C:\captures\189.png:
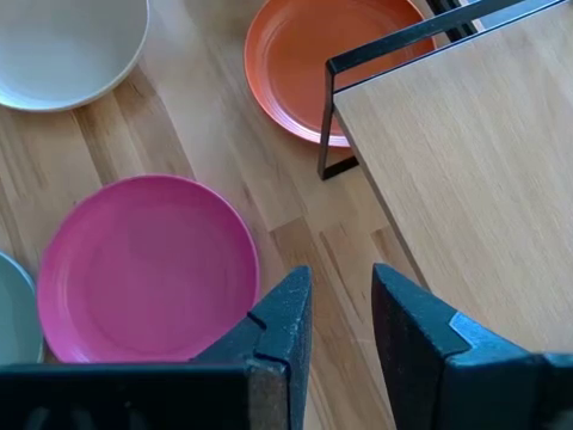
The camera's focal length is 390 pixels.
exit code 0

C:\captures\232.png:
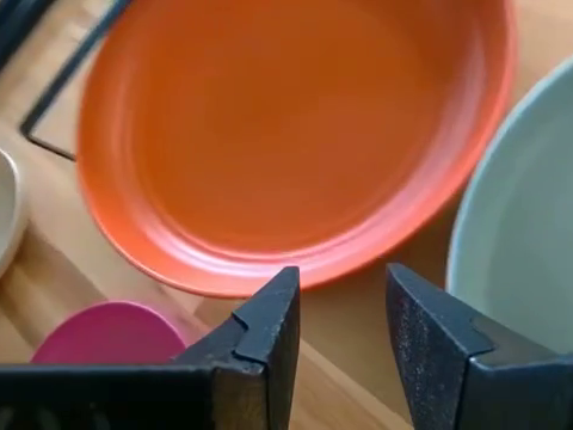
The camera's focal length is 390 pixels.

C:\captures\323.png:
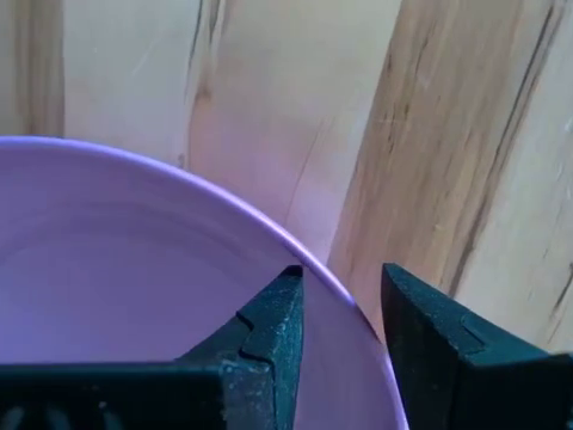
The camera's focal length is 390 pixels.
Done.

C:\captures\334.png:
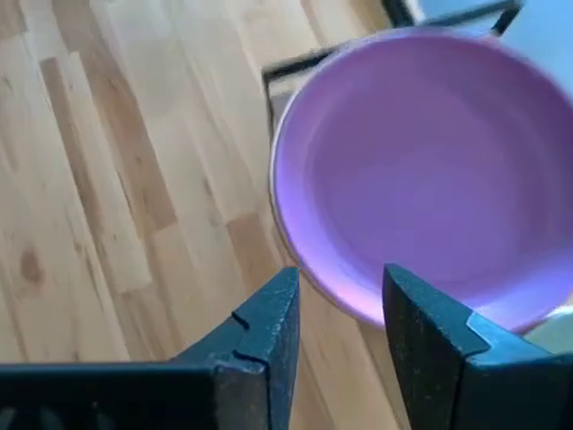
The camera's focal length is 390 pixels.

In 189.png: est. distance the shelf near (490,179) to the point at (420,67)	9.0 centimeters
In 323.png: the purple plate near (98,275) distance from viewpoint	13.5 centimeters
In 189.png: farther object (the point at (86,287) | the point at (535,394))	the point at (86,287)
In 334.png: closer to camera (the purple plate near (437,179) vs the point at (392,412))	the purple plate near (437,179)
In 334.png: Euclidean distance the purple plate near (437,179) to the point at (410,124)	4.1 centimeters
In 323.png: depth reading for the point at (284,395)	6.9 centimeters
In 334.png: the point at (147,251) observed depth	41.2 centimeters
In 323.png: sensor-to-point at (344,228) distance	12.4 centimeters
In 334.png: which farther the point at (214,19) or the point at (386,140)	the point at (214,19)
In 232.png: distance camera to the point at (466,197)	12.1 centimeters
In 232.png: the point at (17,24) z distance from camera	55.3 centimeters
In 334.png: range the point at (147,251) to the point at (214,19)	28.4 centimeters
